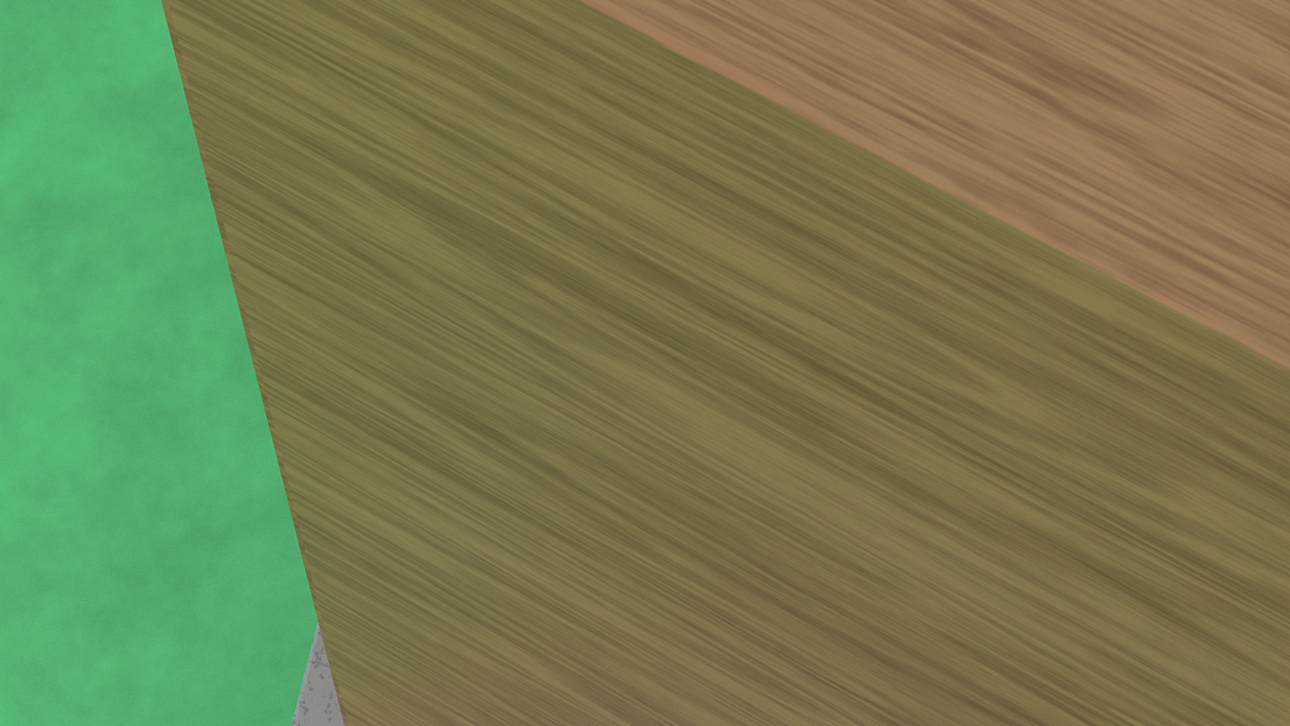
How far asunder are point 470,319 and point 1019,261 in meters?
0.204

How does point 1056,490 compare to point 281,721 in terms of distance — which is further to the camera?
point 281,721

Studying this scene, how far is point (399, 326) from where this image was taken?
77.0 cm

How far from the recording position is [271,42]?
0.677 meters

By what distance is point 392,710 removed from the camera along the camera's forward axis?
3.481ft

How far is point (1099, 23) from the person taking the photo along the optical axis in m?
0.582

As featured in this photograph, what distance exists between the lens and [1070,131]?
57.1 centimetres

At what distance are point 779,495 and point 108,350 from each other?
4.245 feet

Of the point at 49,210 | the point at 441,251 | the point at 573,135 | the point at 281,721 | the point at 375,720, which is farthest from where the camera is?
the point at 49,210

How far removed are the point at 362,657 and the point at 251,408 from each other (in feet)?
3.040

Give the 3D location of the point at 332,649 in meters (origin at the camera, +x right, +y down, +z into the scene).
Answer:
(-0.108, 0.099, 1.041)

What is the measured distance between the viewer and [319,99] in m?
0.687

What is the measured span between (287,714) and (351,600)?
2.888 ft

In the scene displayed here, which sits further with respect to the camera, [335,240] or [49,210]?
[49,210]

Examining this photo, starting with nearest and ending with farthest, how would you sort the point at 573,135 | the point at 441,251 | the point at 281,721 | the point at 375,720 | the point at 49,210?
the point at 573,135 → the point at 441,251 → the point at 375,720 → the point at 281,721 → the point at 49,210

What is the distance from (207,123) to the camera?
734 millimetres

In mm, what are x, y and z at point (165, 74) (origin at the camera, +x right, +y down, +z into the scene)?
(-326, -197, 2055)

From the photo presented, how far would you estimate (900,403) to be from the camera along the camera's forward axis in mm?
646

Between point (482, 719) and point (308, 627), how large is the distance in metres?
0.876

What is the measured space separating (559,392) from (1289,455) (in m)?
0.225

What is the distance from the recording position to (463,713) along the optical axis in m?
1.015

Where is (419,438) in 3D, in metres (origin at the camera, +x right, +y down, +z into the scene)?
(-0.062, 0.021, 0.827)
